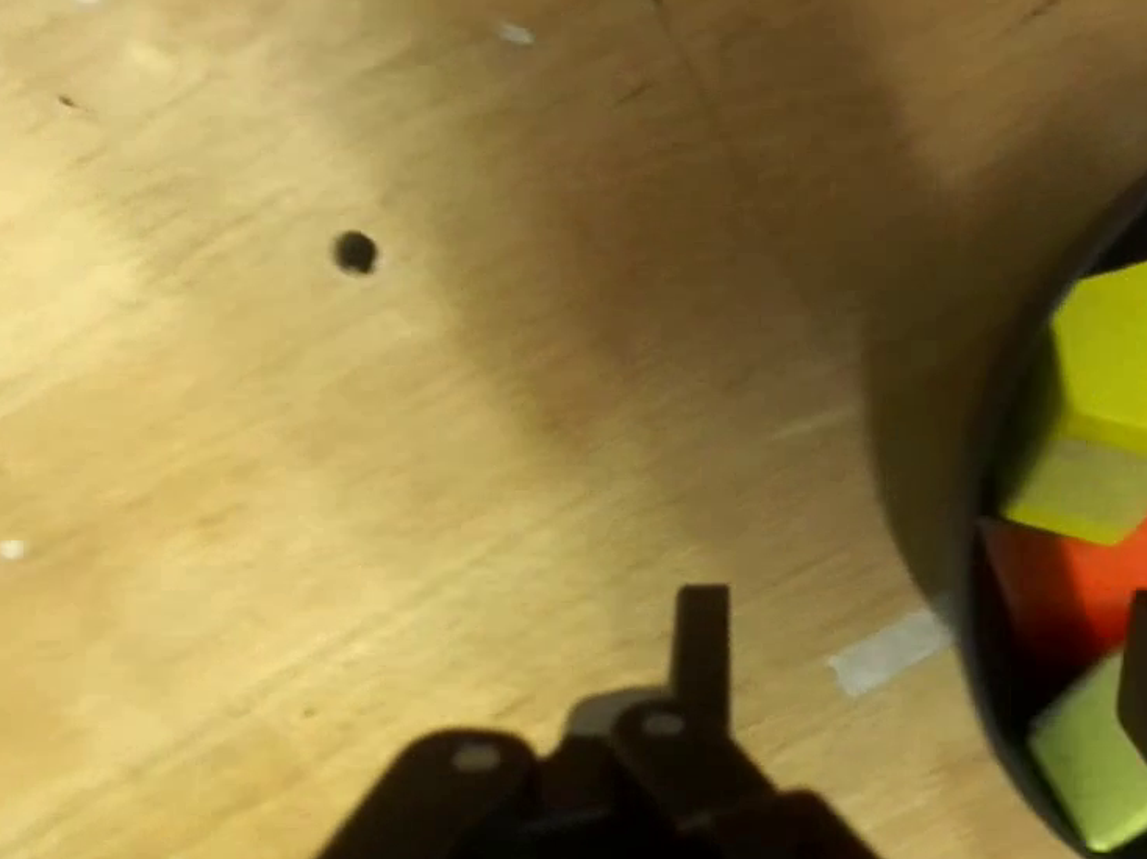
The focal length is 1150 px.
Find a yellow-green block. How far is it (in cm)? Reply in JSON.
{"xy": [1107, 789], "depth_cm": 23.3}
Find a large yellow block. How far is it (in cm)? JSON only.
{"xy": [1121, 409], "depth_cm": 19.7}
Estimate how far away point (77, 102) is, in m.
0.228
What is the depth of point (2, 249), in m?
0.236
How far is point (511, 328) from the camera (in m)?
0.250
